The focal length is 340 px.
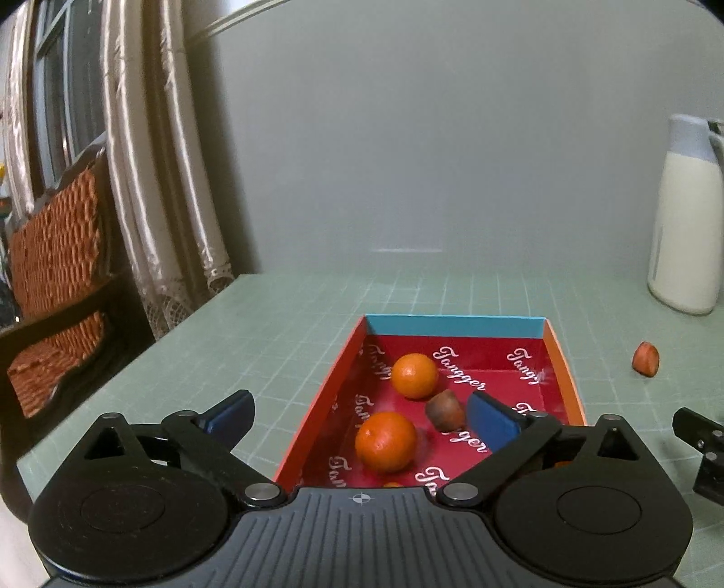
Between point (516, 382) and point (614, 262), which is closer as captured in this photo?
point (516, 382)

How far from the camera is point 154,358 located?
0.39 metres

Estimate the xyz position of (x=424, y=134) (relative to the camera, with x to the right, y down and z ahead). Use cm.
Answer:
(9.6, -27.0, 45.8)

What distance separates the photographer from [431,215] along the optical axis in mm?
514

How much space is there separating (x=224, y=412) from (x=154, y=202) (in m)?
0.59

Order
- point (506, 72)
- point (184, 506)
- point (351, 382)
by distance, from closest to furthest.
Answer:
point (184, 506), point (351, 382), point (506, 72)

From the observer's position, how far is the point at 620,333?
0.30 meters

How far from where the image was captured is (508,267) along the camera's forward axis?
0.50 m

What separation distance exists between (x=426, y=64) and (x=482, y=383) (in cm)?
45.2

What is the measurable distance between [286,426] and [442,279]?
322 millimetres

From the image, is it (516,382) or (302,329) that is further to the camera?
(302,329)

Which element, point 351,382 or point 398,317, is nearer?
point 351,382

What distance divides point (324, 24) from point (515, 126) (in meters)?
0.36

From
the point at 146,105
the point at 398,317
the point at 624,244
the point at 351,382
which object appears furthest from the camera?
the point at 146,105

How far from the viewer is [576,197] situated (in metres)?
0.41

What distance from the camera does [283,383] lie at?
0.32m

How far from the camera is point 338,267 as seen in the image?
0.62 m

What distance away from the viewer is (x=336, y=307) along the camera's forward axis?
1.500 ft

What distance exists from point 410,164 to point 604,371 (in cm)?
39.7

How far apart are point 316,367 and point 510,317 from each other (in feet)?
0.63

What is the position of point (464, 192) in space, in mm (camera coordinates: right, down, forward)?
(157, -182, 479)

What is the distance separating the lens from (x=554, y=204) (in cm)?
43.1

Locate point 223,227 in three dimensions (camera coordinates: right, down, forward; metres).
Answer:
(-0.288, -0.177, 0.652)
